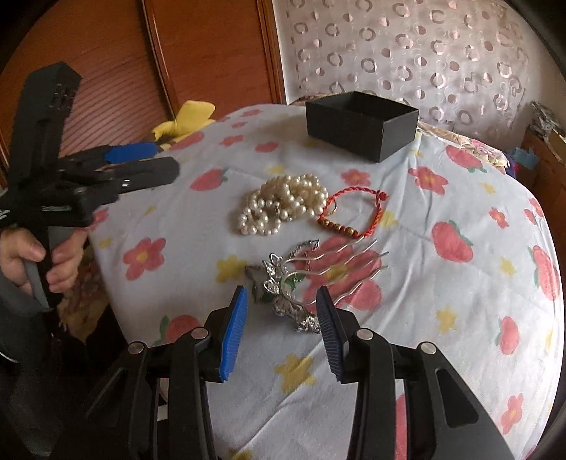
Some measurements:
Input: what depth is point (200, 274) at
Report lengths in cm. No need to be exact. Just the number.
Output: 17
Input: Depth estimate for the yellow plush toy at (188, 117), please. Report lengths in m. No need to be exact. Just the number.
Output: 0.59
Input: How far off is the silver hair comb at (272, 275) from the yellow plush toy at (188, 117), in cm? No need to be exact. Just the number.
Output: 68
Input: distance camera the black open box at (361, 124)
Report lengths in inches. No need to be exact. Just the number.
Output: 9
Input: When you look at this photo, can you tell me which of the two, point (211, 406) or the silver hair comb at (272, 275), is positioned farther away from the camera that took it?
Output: silver hair comb at (272, 275)
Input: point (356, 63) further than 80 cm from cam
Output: yes
